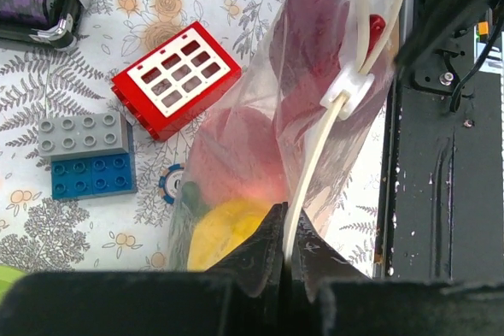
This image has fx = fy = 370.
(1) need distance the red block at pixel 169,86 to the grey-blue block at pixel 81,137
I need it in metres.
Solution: 0.083
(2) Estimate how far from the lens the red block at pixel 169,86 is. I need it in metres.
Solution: 0.324
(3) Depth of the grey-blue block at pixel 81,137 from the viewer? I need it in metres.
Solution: 0.296
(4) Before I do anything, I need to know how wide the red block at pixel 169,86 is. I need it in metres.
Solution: 0.068
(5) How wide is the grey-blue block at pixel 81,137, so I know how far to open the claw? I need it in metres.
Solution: 0.034
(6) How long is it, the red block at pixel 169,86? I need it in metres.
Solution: 0.099
